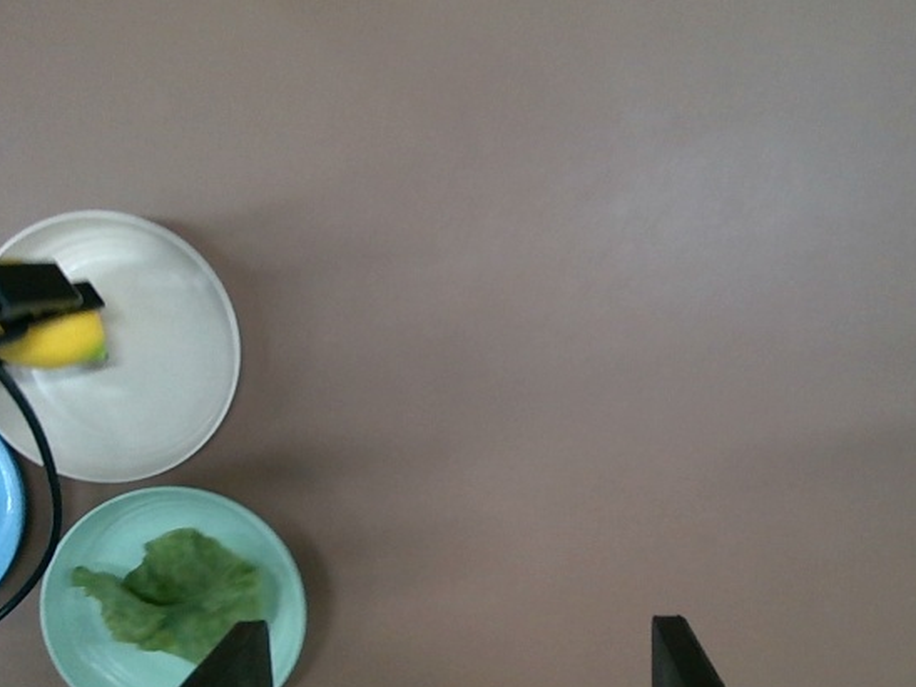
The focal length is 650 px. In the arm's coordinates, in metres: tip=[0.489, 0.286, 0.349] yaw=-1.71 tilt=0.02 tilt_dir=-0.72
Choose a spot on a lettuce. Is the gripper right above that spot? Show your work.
Lettuce: at (178, 590)
Where the gripper would land: (483, 424)
Offset right in the picture ≈ -0.240 m
Offset up in the picture ≈ -0.125 m
Picture right, in the arm's axes = (cos(yaw), sin(yaw)) = (cos(-1.71), sin(-1.71)) = (-0.139, -0.990)
Picture up, in the arm's axes = (-sin(yaw), cos(yaw)) = (0.990, -0.139)
Move = offset right * picture right + offset up * picture up = -0.240 * (-0.139, -0.990) + (-0.125) * (0.990, -0.139) = (-0.090, 0.255) m
New position = tip + move = (0.489, 0.286) + (-0.090, 0.255) = (0.399, 0.541) m
Length of the move = sqrt((-0.090)^2 + 0.255^2) = 0.270 m
Lined up (within 0.02 m)? 0.270 >= 0.02, so no
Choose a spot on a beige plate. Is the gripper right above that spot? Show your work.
Beige plate: at (161, 363)
Where the gripper would land: (483, 424)
Offset right in the picture ≈ -0.246 m
Offset up in the picture ≈ 0.051 m
Picture right, in the arm's axes = (cos(yaw), sin(yaw)) = (cos(-1.71), sin(-1.71)) = (-0.139, -0.990)
Picture up, in the arm's axes = (-sin(yaw), cos(yaw)) = (0.990, -0.139)
Move = offset right * picture right + offset up * picture up = -0.246 * (-0.139, -0.990) + 0.051 * (0.990, -0.139) = (0.085, 0.236) m
New position = tip + move = (0.489, 0.286) + (0.085, 0.236) = (0.574, 0.522) m
Length of the move = sqrt(0.085^2 + 0.236^2) = 0.251 m
Lined up (within 0.02 m)? 0.251 >= 0.02, so no
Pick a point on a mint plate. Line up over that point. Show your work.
Mint plate: at (266, 562)
Where the gripper would land: (483, 424)
Offset right in the picture ≈ -0.169 m
Offset up in the picture ≈ -0.101 m
Picture right, in the arm's axes = (cos(yaw), sin(yaw)) = (cos(-1.71), sin(-1.71)) = (-0.139, -0.990)
Picture up, in the arm's axes = (-sin(yaw), cos(yaw)) = (0.990, -0.139)
Move = offset right * picture right + offset up * picture up = -0.169 * (-0.139, -0.990) + (-0.101) * (0.990, -0.139) = (-0.076, 0.181) m
New position = tip + move = (0.489, 0.286) + (-0.076, 0.181) = (0.413, 0.467) m
Length of the move = sqrt((-0.076)^2 + 0.181^2) = 0.196 m
Lined up before moving (within 0.02 m)? 0.196 >= 0.02, so no
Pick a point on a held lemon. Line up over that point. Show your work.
Held lemon: at (52, 338)
Where the gripper would land: (483, 424)
Offset right in the picture ≈ -0.291 m
Offset up in the picture ≈ 0.072 m
Picture right, in the arm's axes = (cos(yaw), sin(yaw)) = (cos(-1.71), sin(-1.71)) = (-0.139, -0.990)
Picture up, in the arm's axes = (-sin(yaw), cos(yaw)) = (0.990, -0.139)
Move = offset right * picture right + offset up * picture up = -0.291 * (-0.139, -0.990) + 0.072 * (0.990, -0.139) = (0.112, 0.278) m
New position = tip + move = (0.489, 0.286) + (0.112, 0.278) = (0.601, 0.564) m
Length of the move = sqrt(0.112^2 + 0.278^2) = 0.300 m
Lined up before moving (within 0.02 m)? 0.300 >= 0.02, so no
